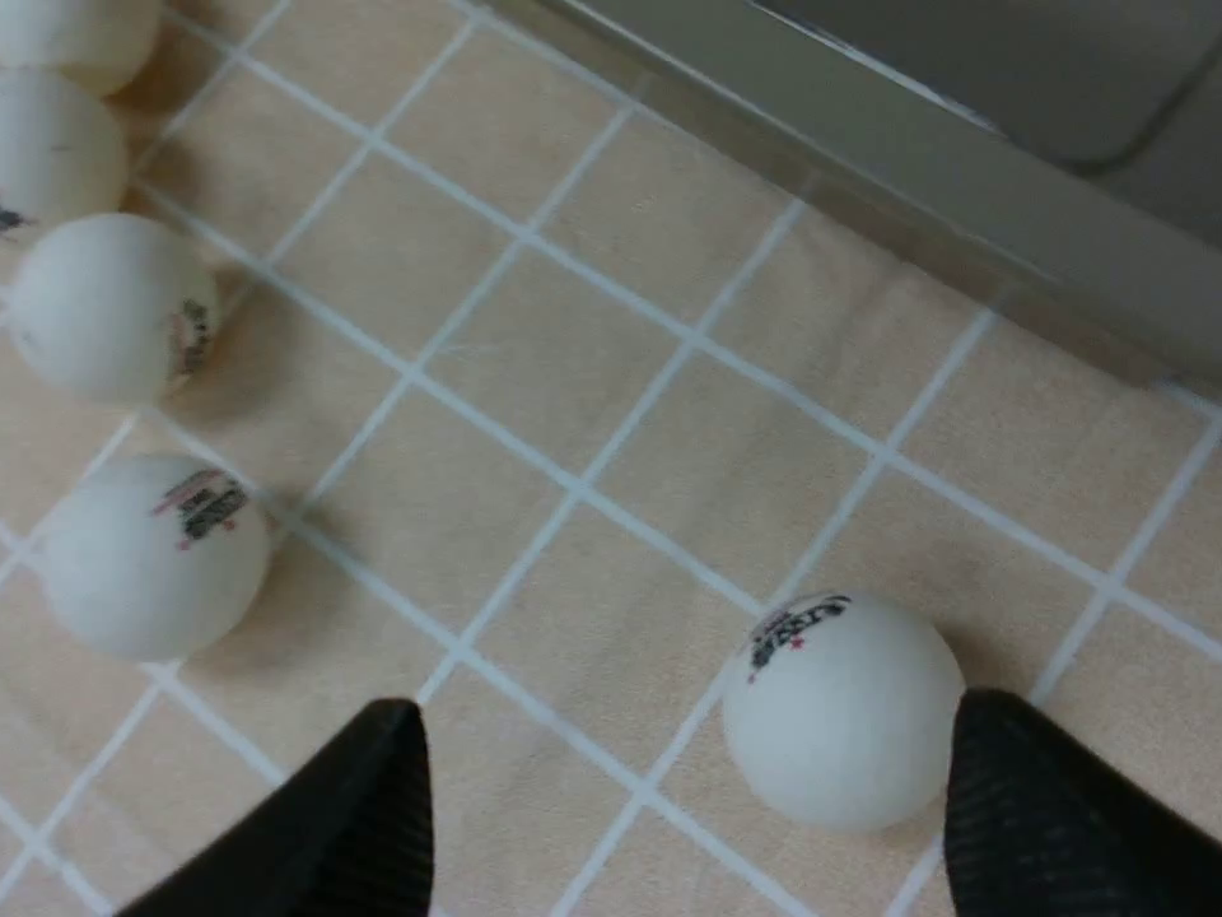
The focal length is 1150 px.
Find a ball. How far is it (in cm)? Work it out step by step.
Pixel: (844, 685)
Endpoints: (816, 826), (860, 595)
Apparent size = sqrt((860 - 816)**2 + (826 - 595)**2) = 235 px
Real size ~ 3.7 cm
Depth = focal length * real size / apparent size = 1150 * 3.7 / 235 = 18.1 cm
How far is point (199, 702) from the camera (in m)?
0.234
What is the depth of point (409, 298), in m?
0.256
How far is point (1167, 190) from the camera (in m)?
0.231
